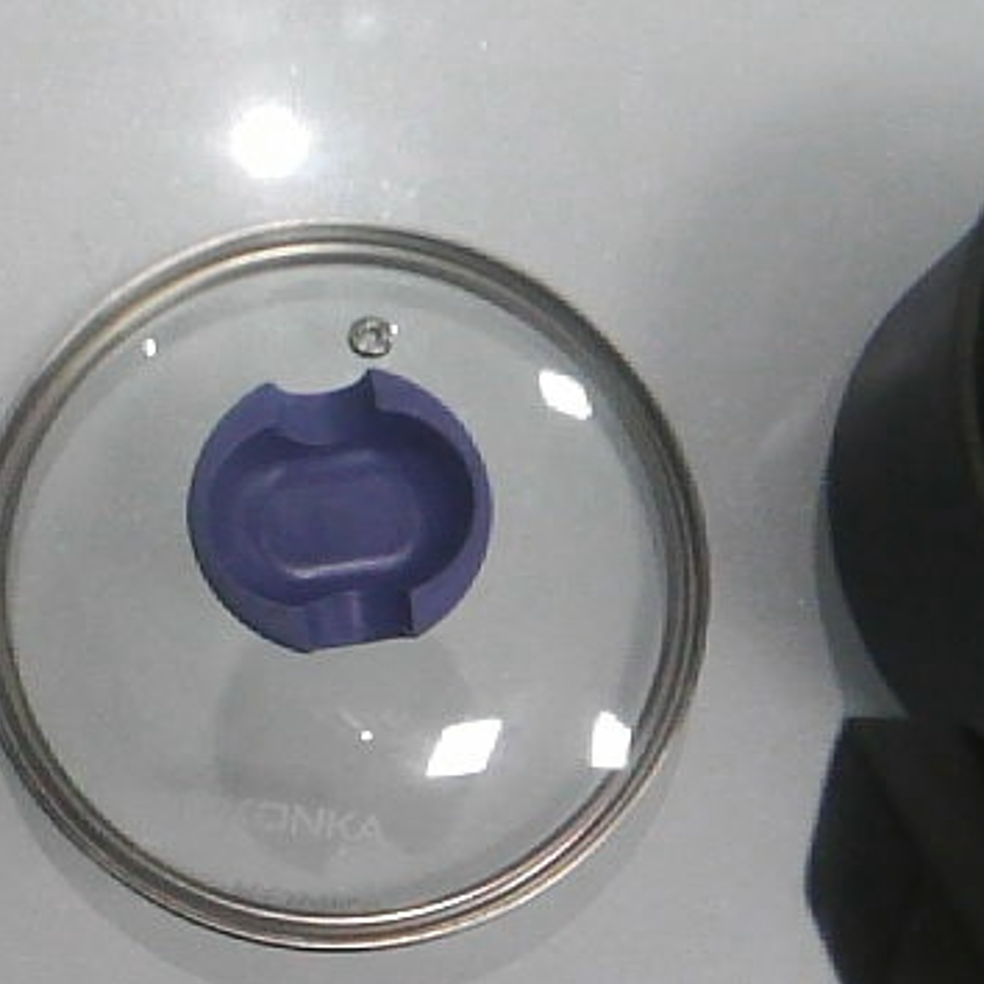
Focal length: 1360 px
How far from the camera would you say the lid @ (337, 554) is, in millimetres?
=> roughly 278 millimetres
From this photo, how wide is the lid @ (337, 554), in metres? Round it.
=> roughly 0.17 metres
